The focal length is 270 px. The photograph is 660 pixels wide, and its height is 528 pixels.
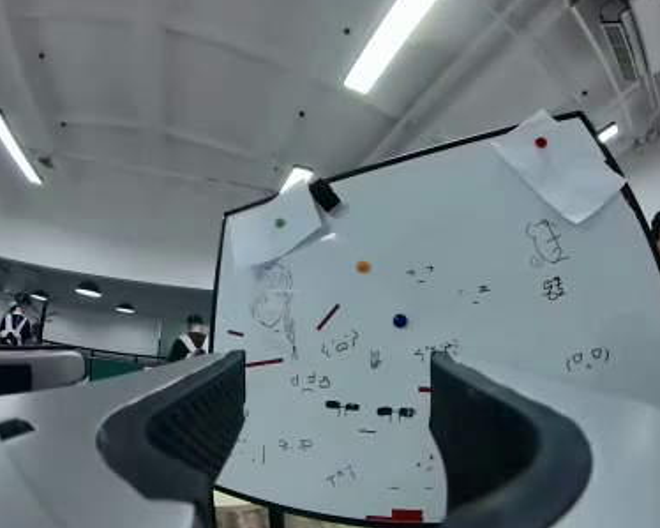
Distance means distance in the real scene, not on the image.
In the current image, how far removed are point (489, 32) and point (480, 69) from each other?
0.385 metres

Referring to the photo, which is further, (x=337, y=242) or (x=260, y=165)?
(x=260, y=165)

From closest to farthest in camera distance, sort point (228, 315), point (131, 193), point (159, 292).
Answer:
point (228, 315) < point (131, 193) < point (159, 292)

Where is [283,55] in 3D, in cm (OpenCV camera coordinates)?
(-46.1, -197.4, 205.9)

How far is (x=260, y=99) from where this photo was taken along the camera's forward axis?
8.380 feet

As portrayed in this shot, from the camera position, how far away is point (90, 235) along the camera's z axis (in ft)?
12.447

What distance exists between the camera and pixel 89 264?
3920 millimetres

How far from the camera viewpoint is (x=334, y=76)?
2292mm

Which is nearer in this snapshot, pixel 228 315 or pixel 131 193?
pixel 228 315

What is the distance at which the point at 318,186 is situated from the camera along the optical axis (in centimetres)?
74.0

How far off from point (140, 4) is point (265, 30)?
120.1 centimetres

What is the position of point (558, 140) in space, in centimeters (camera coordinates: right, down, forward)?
(58.9, -29.5, 50.6)

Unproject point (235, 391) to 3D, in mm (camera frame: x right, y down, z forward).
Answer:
(-31, 43, 85)

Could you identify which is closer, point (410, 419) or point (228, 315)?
point (410, 419)

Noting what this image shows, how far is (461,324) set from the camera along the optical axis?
0.523 meters

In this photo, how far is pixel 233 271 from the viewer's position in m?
0.833

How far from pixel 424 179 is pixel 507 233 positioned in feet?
0.818

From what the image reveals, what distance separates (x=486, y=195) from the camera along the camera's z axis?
0.567 meters

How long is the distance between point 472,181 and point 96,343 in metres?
6.266

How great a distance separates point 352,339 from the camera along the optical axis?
61.4 cm

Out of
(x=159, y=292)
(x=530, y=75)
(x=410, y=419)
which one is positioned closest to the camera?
(x=410, y=419)

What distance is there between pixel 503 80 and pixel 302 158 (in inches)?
103.01

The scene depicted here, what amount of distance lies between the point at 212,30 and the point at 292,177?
161.2 cm
